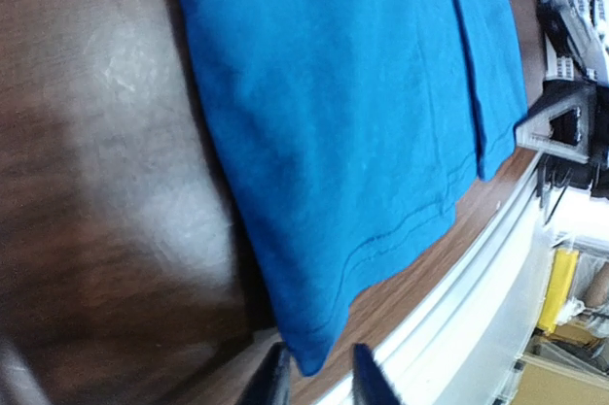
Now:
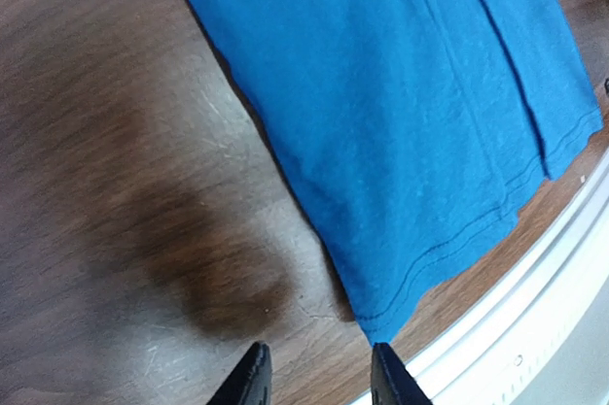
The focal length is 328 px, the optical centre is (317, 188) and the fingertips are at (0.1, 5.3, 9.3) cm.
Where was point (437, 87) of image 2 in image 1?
[400, 45]
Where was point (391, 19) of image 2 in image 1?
out of view
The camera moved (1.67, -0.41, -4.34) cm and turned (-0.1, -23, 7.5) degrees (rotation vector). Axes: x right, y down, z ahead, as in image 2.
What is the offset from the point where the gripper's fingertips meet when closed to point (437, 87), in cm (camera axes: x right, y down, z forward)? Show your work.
Match in image 1: (400, 45)
Lens distortion: large, but it mostly cancels out here
With the camera's turn undone = (400, 45) rotated by (0.1, 23, -7.5) degrees = (540, -6)
Parallax in x = 540 - 437 = 103 px
Pixels from centre = 540 - 317 = 223 px
Depth = (focal length × move right - pixels from centre × move ahead) / parallax = (328 × 1.67 - 223 × (-4.34)) / 103 = (547.76 - (-967.82)) / 103 = 1515.58 / 103 = 14.7 cm
Right of the camera ≈ 5.9 cm
Down from the camera ≈ -4.9 cm
Offset = (right, down, depth) - fingertips = (5.9, -4.9, 14.7) - (0.1, 5.3, 9.3) = (5.8, -10.2, 5.4) cm
Is that point where the fingertips would close? no
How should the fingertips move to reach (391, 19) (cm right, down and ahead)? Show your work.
Match in image 1: out of view, so can't triangulate
Estimated depth ≈ 13.1 cm
Right of the camera ≈ 3.3 cm
Down from the camera ≈ -7.6 cm
Offset = (right, down, depth) - fingertips = (3.3, -7.6, 13.1) - (0.1, 5.3, 9.3) = (3.2, -12.9, 3.8) cm
Is that point where the fingertips would close? no
